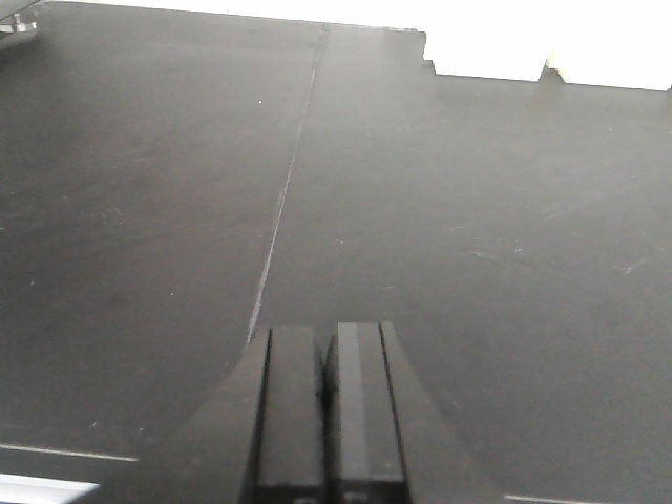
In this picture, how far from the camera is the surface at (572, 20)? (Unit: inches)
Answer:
Approximately 24.8in.
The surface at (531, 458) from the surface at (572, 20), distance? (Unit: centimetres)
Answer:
Approximately 56.5cm.
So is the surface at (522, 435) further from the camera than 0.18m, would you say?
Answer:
Yes.
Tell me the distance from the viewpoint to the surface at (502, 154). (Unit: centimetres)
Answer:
Approximately 49.0cm.
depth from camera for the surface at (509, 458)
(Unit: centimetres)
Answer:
Approximately 24.4cm.
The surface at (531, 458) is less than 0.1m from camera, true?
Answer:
No.
